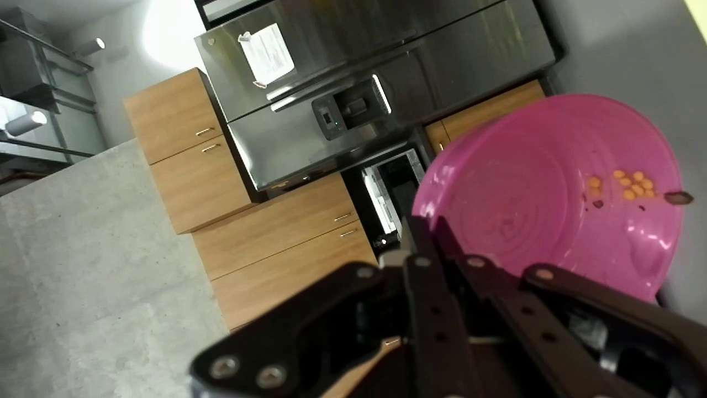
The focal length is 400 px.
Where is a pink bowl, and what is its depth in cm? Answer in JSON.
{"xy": [508, 183], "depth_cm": 19.6}
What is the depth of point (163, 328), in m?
2.974
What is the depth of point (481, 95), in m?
2.180
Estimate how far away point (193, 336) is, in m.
2.956
